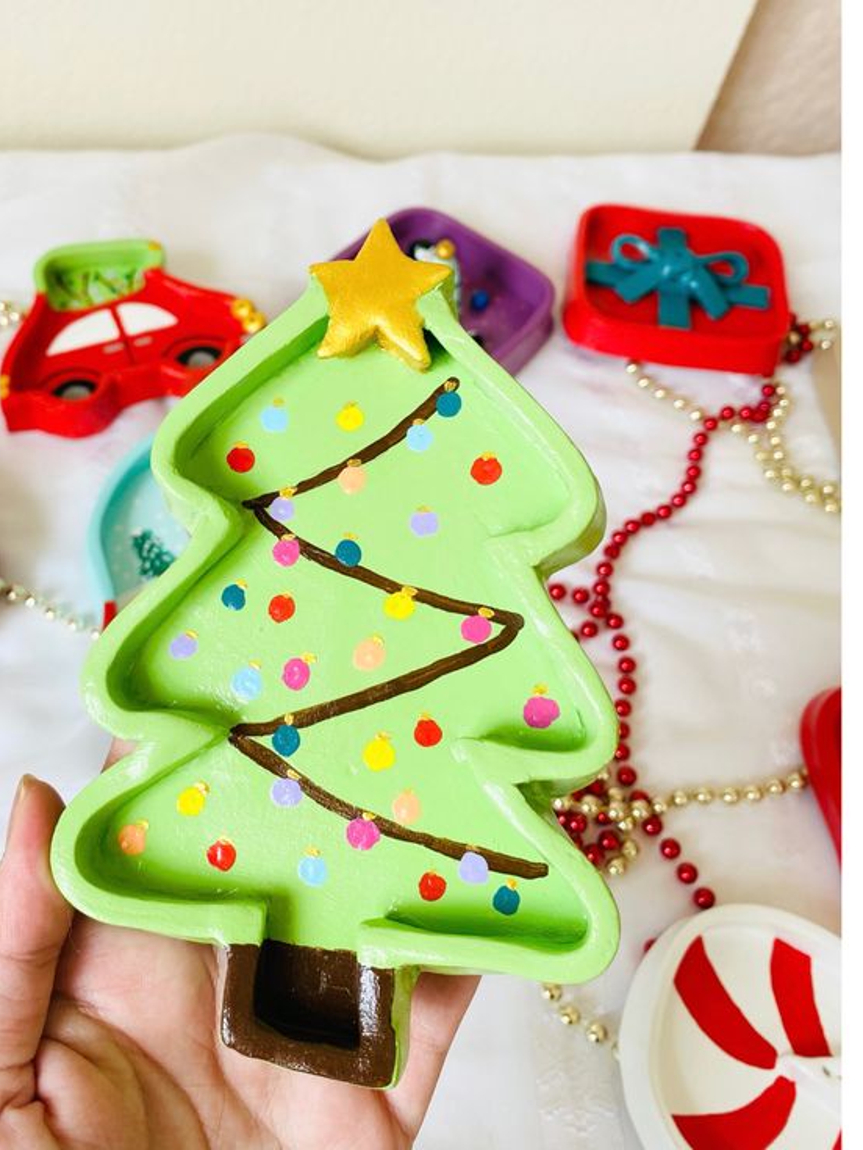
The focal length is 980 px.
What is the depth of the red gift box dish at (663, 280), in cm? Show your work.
Endpoints: (565, 291), (793, 317)
True span ≈ 8.8 cm
Span in pixels = √((793 − 565)² + (317 − 291)²) = 229 px
Distance = focal length × true span ÷ span in pixels = 980 × 8.8 ÷ 229 = 37.7 cm
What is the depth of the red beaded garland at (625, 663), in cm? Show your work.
Endpoints: (771, 378), (696, 908)
True span ≈ 17.7 cm
Span in pixels = √((771 − 696)² + (908 − 378)²) = 535 px
Distance = focal length × true span ÷ span in pixels = 980 × 17.7 ÷ 535 = 32.4 cm
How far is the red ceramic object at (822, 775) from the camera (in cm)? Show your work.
Endpoints: (838, 687), (838, 863)
True span ≈ 5.5 cm
Span in pixels = 863 − 687 = 176 px
Distance = focal length × true span ÷ span in pixels = 980 × 5.5 ÷ 176 = 30.6 cm
